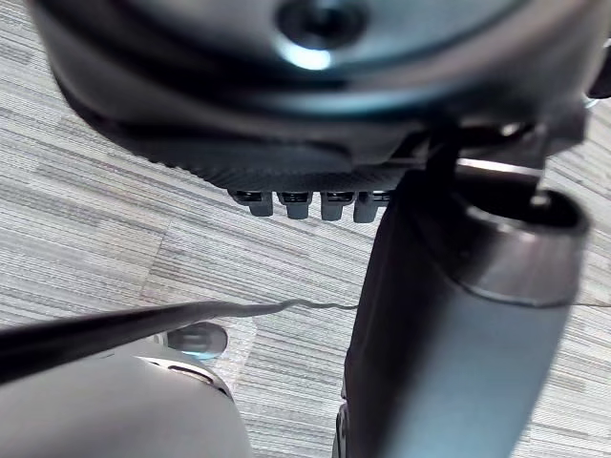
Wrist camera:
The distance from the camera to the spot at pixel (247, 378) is 0.56 meters.
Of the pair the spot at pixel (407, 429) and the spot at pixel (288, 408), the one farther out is the spot at pixel (288, 408).
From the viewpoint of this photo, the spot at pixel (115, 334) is 0.07 meters away.
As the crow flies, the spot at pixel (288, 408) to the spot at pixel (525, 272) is 0.64 meters.
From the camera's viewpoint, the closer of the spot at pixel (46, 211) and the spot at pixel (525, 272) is the spot at pixel (525, 272).
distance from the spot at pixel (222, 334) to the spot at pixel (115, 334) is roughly 0.51 meters
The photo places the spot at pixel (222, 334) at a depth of 0.54 meters.
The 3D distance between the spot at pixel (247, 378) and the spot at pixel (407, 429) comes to 0.57 meters.
